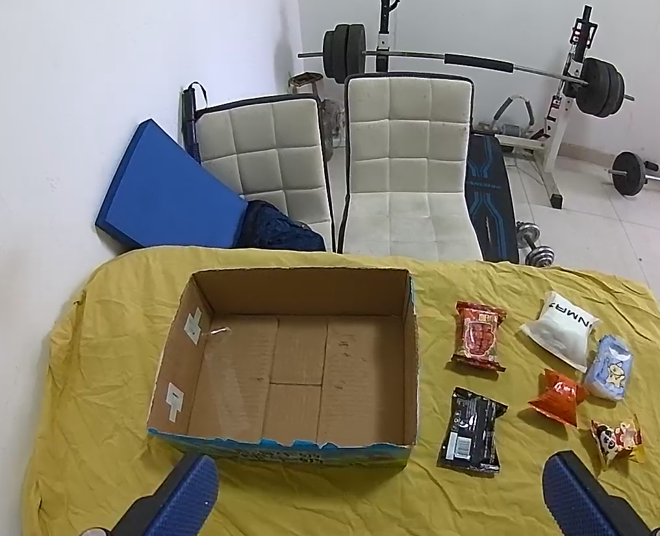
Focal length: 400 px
**Question:** Determine whether the blue mat at column 162, row 195 is positioned farther from the camera than the yellow-clothed table at column 350, row 533. Return a boolean.
**Answer:** true

**Question:** What is the direct line distance between the empty cardboard box at column 220, row 325 and the yellow-clothed table at column 350, row 533?
**Answer:** 381mm

**Question:** distance camera the empty cardboard box at column 220, row 325
**Answer:** 638mm

**Question:** Which one is more in the foreground, pixel column 512, row 359 or pixel column 429, row 296?
**Answer:** pixel column 512, row 359

**Question:** Estimate the distance between the camera and pixel column 357, row 284.
**Answer:** 576mm

**Question:** Pixel column 89, row 499 from the blue mat at column 162, row 195, distance?
**Answer:** 668mm

**Question:** Which is closer: pixel column 538, row 184, pixel column 89, row 499?
**Answer:** pixel column 89, row 499

**Question:** If you measured from the camera, would pixel column 240, row 386 or pixel column 456, row 463 be closer?
**Answer:** pixel column 456, row 463

